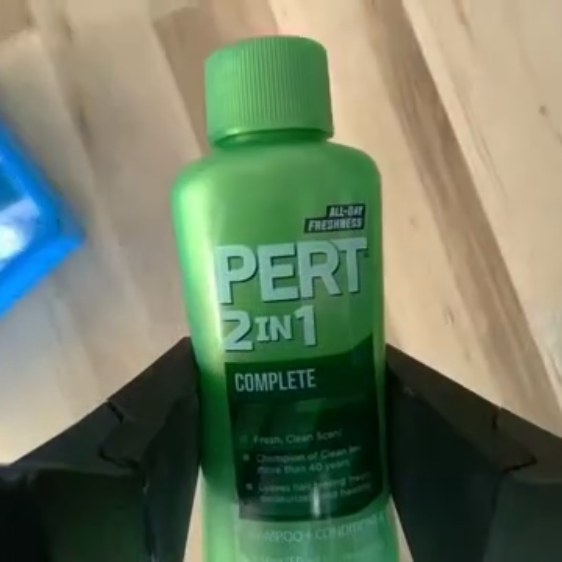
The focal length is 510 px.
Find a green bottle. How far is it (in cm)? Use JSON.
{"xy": [278, 197], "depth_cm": 8.0}
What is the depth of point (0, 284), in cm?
15.9
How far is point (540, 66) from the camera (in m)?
0.178
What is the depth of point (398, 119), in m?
0.186
